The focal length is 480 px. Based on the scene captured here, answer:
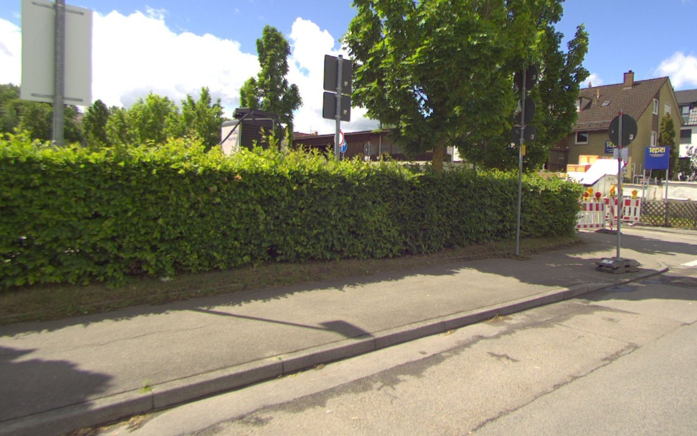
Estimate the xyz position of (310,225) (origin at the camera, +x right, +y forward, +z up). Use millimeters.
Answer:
(-580, 7415, -110)

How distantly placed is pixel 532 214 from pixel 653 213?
11271 mm

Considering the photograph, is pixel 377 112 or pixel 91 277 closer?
pixel 91 277

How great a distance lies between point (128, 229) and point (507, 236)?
8.23 m

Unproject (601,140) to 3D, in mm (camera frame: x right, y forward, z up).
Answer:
(20405, 37352, 5976)

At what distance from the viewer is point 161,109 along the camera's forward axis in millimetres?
42842

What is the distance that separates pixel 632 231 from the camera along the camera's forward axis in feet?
52.9

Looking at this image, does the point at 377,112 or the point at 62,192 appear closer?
the point at 62,192

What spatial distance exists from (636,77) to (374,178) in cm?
4262

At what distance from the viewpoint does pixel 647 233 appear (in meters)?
15.7

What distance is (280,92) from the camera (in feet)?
92.4

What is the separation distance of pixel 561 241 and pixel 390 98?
6102 mm

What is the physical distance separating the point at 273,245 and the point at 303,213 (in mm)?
683

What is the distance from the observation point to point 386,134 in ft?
32.2

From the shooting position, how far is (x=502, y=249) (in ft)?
32.6

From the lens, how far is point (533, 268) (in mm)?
8548

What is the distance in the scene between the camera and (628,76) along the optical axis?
4100 cm

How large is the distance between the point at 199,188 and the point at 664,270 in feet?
28.2

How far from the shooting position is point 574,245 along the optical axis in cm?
1186

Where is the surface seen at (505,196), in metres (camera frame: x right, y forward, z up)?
(3.55, 10.60, 0.46)

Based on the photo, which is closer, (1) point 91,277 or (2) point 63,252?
(2) point 63,252

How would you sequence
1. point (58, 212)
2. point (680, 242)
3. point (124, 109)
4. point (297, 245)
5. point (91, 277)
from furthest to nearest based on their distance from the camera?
point (124, 109)
point (680, 242)
point (297, 245)
point (91, 277)
point (58, 212)

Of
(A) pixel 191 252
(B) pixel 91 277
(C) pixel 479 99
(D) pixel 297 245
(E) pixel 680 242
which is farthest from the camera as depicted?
(E) pixel 680 242
